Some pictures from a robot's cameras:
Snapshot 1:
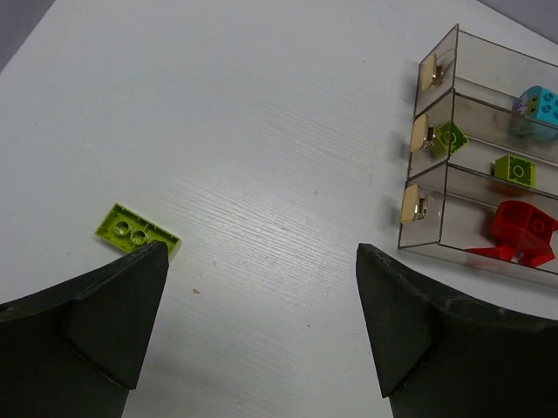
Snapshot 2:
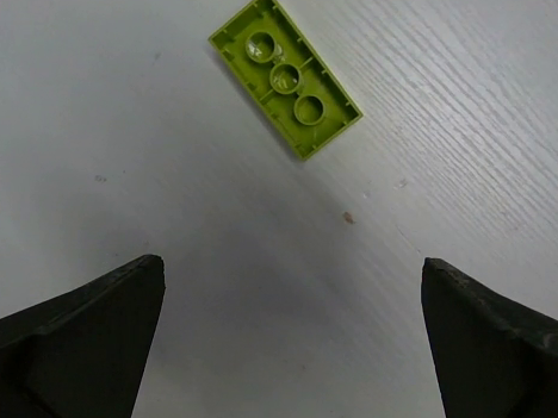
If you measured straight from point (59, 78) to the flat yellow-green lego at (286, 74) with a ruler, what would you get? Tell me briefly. Estimated: 4.3 inches.
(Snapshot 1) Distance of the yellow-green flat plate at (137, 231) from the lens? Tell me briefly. It's 11.6 inches away.
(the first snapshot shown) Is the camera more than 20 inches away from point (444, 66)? no
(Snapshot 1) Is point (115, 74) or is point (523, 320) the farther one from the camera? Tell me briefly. Point (115, 74) lies farther out.
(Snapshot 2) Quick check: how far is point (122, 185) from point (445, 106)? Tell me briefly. The distance is about 6.1 inches.
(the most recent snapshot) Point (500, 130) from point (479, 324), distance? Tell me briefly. ~5.4 inches
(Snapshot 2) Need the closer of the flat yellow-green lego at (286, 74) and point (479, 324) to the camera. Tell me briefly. The closer one is point (479, 324).
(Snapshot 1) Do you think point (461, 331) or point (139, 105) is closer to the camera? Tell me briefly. Point (461, 331), by the look of it.
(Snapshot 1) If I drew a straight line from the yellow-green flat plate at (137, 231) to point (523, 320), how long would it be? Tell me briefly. I get 11.1 inches.
